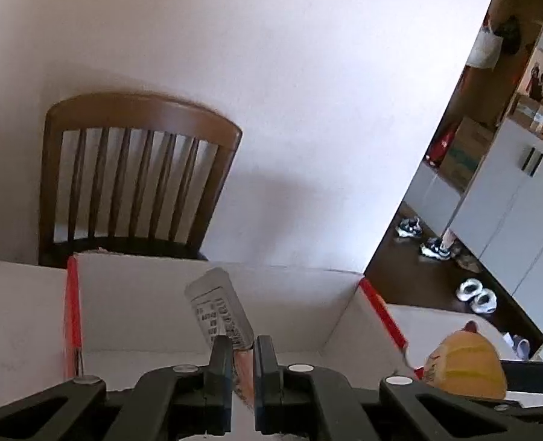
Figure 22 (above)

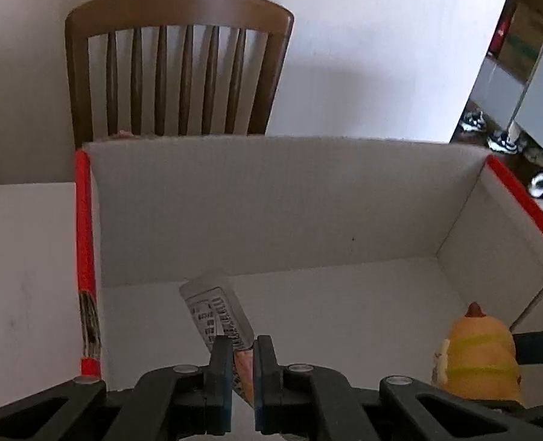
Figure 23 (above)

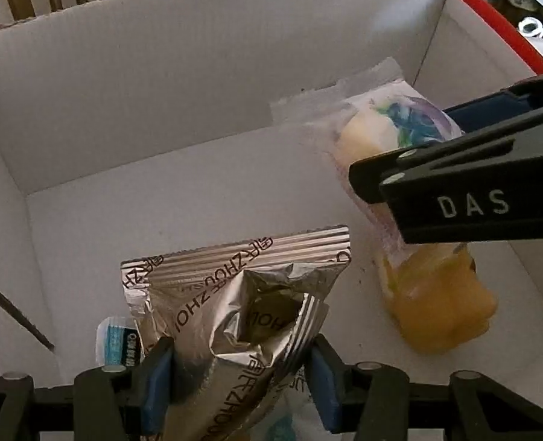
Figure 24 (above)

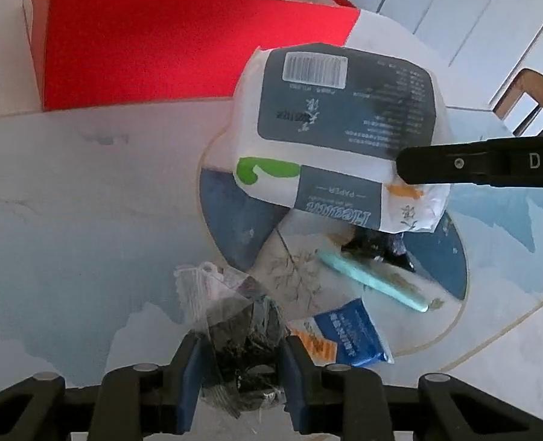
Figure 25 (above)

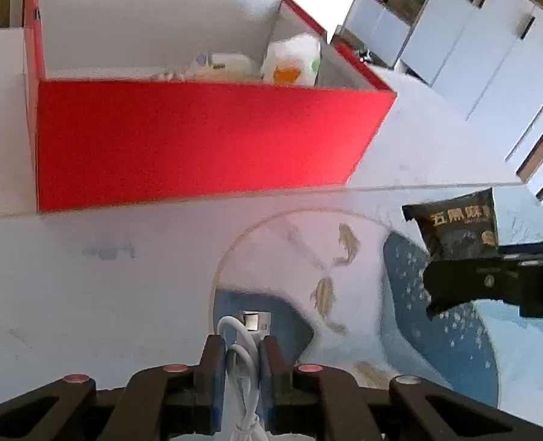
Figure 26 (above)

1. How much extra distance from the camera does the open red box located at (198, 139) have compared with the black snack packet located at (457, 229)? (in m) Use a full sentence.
The open red box located at (198, 139) sits deeper in the scene than the black snack packet located at (457, 229), by 0.087 meters.
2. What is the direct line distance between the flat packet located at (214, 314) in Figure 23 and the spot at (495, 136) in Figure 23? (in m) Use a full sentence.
The direct distance between the flat packet located at (214, 314) in Figure 23 and the spot at (495, 136) in Figure 23 works out to 2.737 meters.
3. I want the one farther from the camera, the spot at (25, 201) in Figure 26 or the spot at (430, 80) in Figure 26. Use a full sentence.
As for the spot at (25, 201) in Figure 26 and the spot at (430, 80) in Figure 26, the farther away is the spot at (430, 80) in Figure 26.
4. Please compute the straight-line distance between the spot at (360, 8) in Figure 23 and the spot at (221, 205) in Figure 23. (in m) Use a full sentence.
The direct distance between the spot at (360, 8) in Figure 23 and the spot at (221, 205) in Figure 23 works out to 0.880 meters.
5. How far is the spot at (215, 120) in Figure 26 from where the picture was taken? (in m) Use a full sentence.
Seen from the camera, the spot at (215, 120) in Figure 26 lies at a depth of 0.299 meters.
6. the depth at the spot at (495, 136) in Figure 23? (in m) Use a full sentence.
Along the camera's viewing axis, the spot at (495, 136) in Figure 23 is 2.452 meters out.
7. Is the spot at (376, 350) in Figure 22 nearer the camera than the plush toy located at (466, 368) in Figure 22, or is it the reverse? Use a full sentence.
Looking at the spot at (376, 350) in Figure 22 and the plush toy located at (466, 368) in Figure 22, what sits nearer the lens is the plush toy located at (466, 368) in Figure 22.
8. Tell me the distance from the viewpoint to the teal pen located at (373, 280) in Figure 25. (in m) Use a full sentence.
The distance from the camera to the teal pen located at (373, 280) in Figure 25 is 0.319 meters.
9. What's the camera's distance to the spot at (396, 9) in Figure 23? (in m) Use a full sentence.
The camera sees the spot at (396, 9) in Figure 23 at a depth of 0.980 meters.
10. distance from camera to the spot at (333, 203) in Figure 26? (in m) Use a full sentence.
In camera coordinates, the spot at (333, 203) in Figure 26 has a depth of 0.410 meters.
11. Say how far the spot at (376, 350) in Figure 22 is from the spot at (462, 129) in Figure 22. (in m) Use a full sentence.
Measured in 3D, the distance from the spot at (376, 350) in Figure 22 to the spot at (462, 129) in Figure 22 is 2.747 meters.
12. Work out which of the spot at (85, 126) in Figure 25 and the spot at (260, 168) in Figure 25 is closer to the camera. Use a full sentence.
Between the spot at (85, 126) in Figure 25 and the spot at (260, 168) in Figure 25, the one that comes first in depth is the spot at (260, 168) in Figure 25.
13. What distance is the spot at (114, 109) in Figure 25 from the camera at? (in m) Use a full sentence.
The spot at (114, 109) in Figure 25 is at a depth of 0.348 meters.
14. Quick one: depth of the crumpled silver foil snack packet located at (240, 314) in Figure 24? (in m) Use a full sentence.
The crumpled silver foil snack packet located at (240, 314) in Figure 24 sits 0.134 meters from the camera.
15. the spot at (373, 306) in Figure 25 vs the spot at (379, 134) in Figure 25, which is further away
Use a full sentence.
Of the spot at (373, 306) in Figure 25 and the spot at (379, 134) in Figure 25, the camera is farther from the spot at (373, 306) in Figure 25.
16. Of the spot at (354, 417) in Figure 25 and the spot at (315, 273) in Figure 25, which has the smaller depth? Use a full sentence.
Of the spot at (354, 417) in Figure 25 and the spot at (315, 273) in Figure 25, the shallower in depth is the spot at (354, 417) in Figure 25.
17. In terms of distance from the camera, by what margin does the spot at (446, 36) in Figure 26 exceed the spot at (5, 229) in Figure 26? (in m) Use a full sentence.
The distance from the camera to the spot at (446, 36) in Figure 26 minus the distance to the spot at (5, 229) in Figure 26 comes out to 2.155 meters.
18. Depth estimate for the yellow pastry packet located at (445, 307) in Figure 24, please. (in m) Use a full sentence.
The yellow pastry packet located at (445, 307) in Figure 24 appears at a camera distance of 0.181 meters.
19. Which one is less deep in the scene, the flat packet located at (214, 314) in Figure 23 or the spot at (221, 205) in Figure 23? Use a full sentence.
Between the flat packet located at (214, 314) in Figure 23 and the spot at (221, 205) in Figure 23, the one that comes first in depth is the flat packet located at (214, 314) in Figure 23.
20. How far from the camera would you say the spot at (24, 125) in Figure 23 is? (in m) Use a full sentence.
Looking through the camera, the spot at (24, 125) in Figure 23 is about 0.925 meters away.
